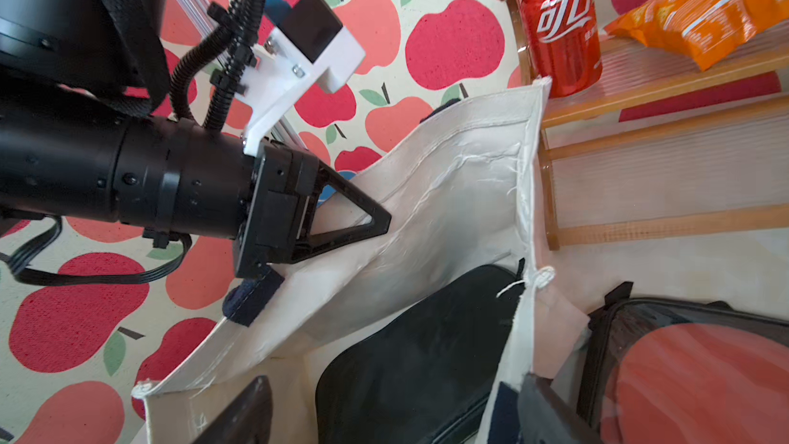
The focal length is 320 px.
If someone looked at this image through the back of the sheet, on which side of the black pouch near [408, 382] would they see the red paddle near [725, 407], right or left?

Left

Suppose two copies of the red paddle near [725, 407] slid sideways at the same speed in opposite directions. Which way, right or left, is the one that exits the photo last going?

Left

